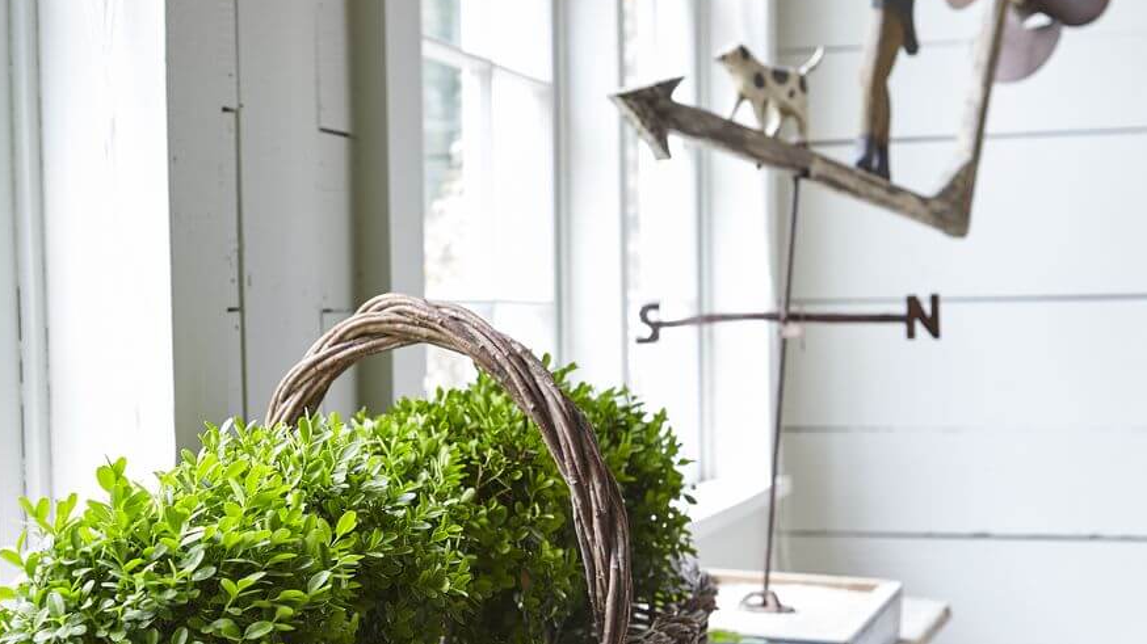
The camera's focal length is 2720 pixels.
Input: If you stretched a string from the weathervane at pixel 891,33 straight to the metal support rod at pixel 780,411, how long would it be? Roughly is fine.
Output: 0.5 m
Input: Can u tell how long the rusty metal rod at pixel 798,316 is
Roughly is fine.
Output: 0.3 m
Input: What's the camera depth reading for the weathervane at pixel 891,33? Roughly is fine.
Output: 2.7 m
